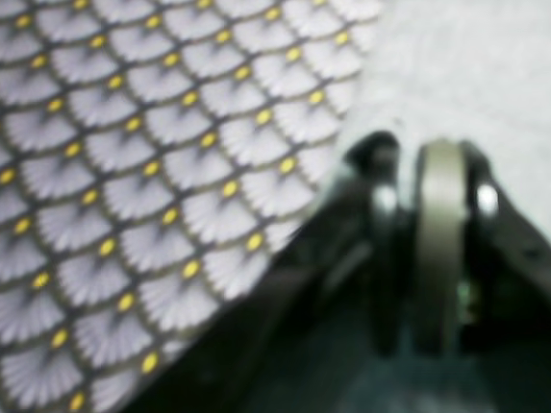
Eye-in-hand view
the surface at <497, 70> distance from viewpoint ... 248 mm
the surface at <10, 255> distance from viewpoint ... 260 mm
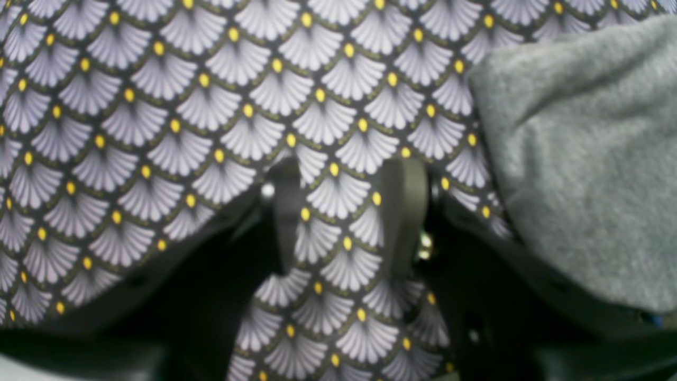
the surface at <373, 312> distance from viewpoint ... 154 mm
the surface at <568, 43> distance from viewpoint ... 133 mm
